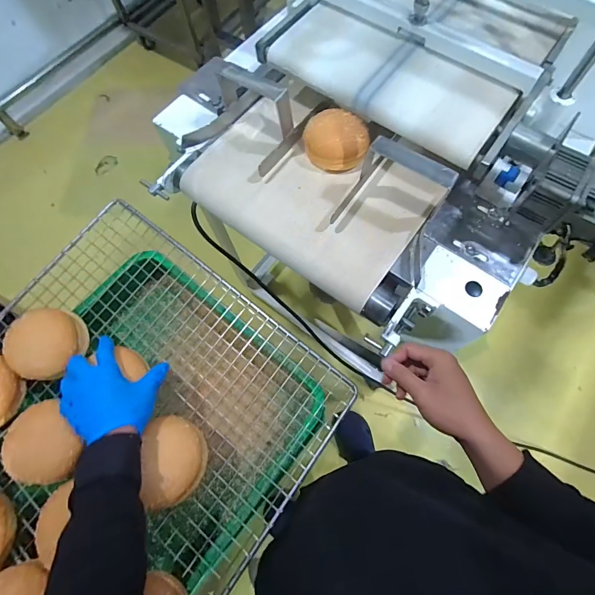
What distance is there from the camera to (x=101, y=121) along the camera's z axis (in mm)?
2036

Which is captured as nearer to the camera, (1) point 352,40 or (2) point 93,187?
(1) point 352,40

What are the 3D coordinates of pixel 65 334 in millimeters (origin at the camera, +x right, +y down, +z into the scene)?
(-349, 52, 572)

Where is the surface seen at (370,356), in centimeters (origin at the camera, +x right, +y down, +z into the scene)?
(8.8, 6.8, 43.2)

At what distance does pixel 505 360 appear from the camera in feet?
4.655

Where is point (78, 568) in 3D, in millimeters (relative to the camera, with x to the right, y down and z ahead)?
(-201, 248, 365)

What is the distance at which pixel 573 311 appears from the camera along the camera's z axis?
4.908 feet

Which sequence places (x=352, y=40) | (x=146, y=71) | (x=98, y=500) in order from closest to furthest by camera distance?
(x=98, y=500) < (x=352, y=40) < (x=146, y=71)

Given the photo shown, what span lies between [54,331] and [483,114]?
0.706 m

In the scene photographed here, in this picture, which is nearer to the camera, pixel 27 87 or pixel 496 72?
pixel 496 72

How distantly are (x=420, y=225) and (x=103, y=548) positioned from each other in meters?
0.542

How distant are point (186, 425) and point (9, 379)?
0.272 m

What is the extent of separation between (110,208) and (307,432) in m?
0.501

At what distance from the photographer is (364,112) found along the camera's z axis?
1.796 feet

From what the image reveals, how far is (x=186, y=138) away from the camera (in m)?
0.618

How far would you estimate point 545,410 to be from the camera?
1349 millimetres

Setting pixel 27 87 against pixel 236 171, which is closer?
pixel 236 171

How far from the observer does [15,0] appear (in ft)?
5.589

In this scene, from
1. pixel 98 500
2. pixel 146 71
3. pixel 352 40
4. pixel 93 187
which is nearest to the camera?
pixel 98 500

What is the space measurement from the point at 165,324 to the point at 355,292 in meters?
0.337

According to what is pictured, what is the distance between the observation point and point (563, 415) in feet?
4.390

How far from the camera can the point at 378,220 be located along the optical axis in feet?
1.824

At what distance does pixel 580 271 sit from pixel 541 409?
1.994ft
